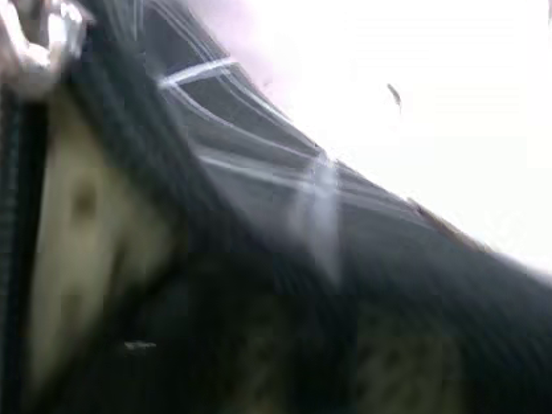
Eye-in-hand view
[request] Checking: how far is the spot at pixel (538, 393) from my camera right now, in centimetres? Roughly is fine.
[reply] The depth is 7 centimetres.
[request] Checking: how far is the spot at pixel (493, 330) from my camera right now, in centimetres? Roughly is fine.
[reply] Roughly 7 centimetres.
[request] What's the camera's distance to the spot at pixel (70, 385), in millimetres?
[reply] Estimated at 76 millimetres.
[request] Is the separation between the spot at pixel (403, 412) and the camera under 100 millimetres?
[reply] Yes.
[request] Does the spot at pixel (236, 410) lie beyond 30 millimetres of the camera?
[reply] Yes.
